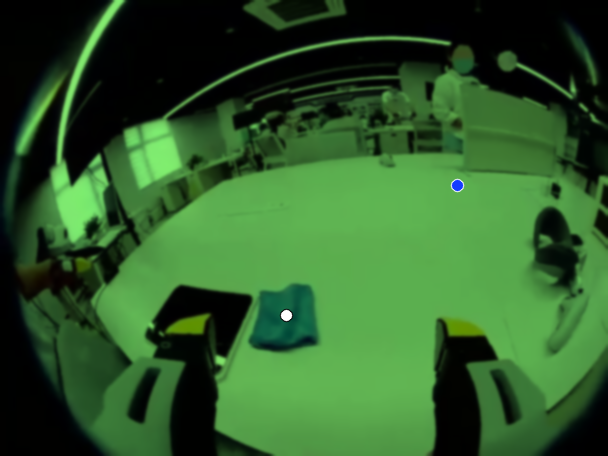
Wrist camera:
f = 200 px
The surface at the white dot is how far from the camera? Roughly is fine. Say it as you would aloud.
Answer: Twenty-six centimetres.
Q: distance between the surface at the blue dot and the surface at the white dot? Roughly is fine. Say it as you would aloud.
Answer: Sixty-seven centimetres.
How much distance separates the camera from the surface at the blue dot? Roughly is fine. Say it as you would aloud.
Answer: Fifty-five centimetres.
